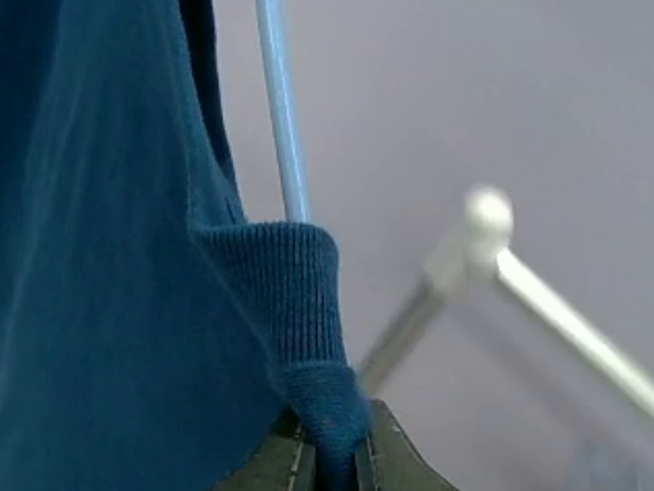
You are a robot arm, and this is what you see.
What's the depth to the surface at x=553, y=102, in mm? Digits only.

612

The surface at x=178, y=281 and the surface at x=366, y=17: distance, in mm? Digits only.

549

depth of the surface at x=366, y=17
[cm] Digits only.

68.5

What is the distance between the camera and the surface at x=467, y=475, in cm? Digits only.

75.6

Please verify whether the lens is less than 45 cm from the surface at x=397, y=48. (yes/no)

no

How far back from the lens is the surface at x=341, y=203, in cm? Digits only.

74.7

